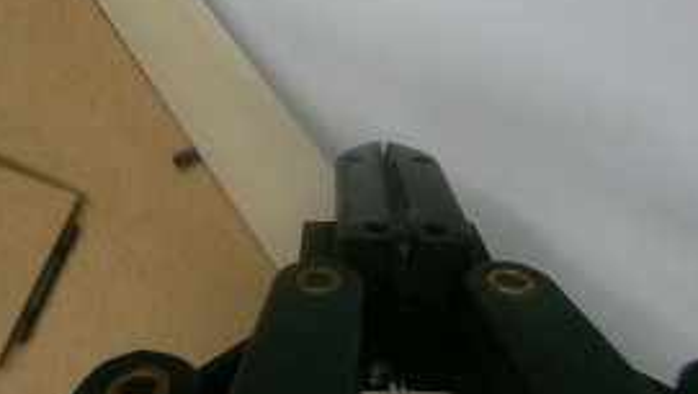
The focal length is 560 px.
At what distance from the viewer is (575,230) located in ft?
0.48

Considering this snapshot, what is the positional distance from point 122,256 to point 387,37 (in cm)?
9.7

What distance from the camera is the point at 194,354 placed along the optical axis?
10.1cm

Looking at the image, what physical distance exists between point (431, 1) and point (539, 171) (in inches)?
2.38

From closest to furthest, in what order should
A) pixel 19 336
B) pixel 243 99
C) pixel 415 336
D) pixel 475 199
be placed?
pixel 415 336 < pixel 19 336 < pixel 243 99 < pixel 475 199

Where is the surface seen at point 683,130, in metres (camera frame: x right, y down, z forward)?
(0.090, -0.018, 0.154)

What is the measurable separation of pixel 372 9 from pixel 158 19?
0.06 m

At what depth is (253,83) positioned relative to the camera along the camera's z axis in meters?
0.13

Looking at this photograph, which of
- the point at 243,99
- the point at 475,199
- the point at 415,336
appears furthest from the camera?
the point at 475,199

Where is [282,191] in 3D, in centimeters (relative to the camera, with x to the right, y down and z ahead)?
(-1.4, -0.1, 11.6)

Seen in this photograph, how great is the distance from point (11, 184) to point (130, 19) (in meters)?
0.05

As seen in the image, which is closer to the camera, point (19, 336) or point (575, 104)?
point (19, 336)

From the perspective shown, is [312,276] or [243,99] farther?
[243,99]

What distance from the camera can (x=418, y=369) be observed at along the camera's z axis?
0.260 ft

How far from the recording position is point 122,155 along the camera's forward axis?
12.1 centimetres

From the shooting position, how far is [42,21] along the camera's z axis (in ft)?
0.45

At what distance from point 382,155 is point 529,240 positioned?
0.06 metres

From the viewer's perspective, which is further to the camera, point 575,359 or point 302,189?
point 302,189

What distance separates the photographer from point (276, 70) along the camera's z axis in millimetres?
159

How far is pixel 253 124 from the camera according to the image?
0.12m

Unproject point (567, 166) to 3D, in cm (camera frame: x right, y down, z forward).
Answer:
(5.8, -0.8, 15.0)

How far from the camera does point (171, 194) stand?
117 millimetres

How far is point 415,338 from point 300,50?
0.348ft
